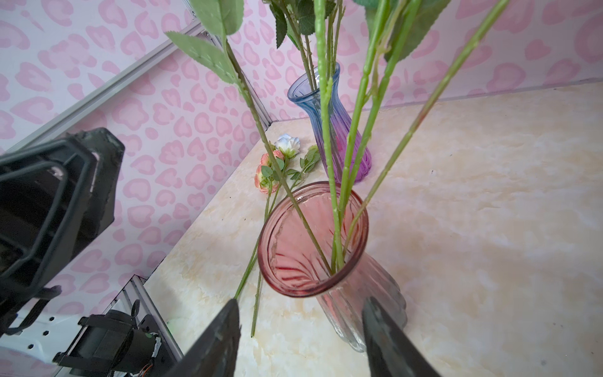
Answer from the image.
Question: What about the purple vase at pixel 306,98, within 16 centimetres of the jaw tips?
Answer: No

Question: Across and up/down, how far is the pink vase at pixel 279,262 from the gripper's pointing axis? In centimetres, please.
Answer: 1.6 centimetres left, 4.9 centimetres down

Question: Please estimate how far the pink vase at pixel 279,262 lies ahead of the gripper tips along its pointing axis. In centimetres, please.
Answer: 7.7 centimetres

